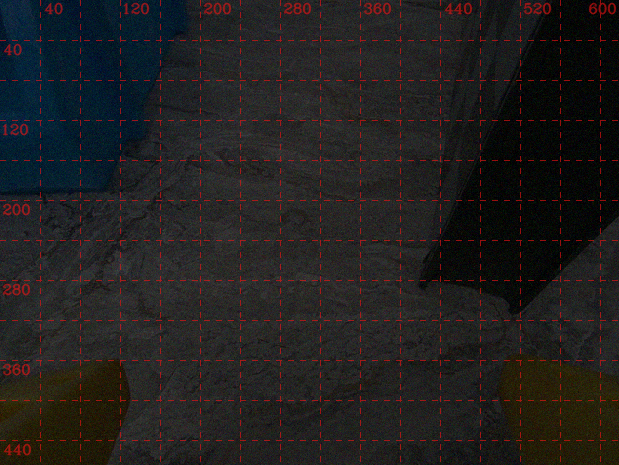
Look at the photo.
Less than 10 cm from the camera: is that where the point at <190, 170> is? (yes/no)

No.

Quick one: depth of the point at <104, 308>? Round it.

About 16 cm.

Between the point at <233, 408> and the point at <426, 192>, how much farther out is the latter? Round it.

About 7 cm.

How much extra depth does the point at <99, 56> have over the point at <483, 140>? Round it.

About 6 cm.

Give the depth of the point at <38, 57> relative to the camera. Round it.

About 15 cm.

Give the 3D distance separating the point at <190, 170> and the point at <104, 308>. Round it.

About 9 cm.

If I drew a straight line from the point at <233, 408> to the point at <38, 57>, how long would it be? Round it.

About 16 cm.

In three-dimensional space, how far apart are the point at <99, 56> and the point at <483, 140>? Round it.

About 18 cm.

